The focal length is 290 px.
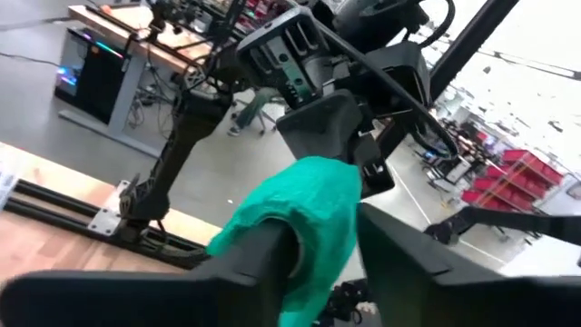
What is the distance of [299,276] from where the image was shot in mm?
99

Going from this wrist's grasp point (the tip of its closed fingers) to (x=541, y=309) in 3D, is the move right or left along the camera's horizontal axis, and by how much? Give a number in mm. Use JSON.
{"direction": "right", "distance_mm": 20}

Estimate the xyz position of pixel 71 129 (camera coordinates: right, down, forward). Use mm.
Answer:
(-1456, -240, 1915)

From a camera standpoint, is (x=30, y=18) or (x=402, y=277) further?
(x=30, y=18)

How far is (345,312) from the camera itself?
842 mm

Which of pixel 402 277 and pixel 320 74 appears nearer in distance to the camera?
pixel 402 277

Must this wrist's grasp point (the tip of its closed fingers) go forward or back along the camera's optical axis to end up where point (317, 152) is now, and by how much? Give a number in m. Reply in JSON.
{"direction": "forward", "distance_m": 0.096}

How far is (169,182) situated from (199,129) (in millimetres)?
149

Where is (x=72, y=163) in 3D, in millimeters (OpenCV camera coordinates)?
(-1301, -17, 1719)

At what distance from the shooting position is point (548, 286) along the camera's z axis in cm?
3.5

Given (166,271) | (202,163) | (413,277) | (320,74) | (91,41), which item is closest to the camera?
(413,277)

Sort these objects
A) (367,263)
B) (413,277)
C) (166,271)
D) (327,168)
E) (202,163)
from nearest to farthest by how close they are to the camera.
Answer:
1. (413,277)
2. (367,263)
3. (327,168)
4. (166,271)
5. (202,163)

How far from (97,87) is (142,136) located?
444 millimetres

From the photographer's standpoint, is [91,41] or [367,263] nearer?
[367,263]

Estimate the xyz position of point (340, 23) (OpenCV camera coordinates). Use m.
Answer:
(0.043, -0.128, 0.262)

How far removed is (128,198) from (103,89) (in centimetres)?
174.1

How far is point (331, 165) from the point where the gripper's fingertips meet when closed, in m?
0.022

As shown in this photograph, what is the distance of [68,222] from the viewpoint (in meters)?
0.622

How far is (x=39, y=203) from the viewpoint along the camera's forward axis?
24.56 inches

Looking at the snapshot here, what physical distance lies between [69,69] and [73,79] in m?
0.067

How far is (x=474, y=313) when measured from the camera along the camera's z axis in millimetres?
46

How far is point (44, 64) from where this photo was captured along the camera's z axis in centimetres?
226.7

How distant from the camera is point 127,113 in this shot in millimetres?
2030

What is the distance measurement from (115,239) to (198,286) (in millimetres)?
742

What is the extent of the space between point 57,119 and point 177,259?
6.050ft

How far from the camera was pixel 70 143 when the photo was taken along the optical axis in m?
1.824

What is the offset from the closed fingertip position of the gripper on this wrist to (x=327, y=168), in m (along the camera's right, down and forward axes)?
(0.004, -0.018, 0.007)
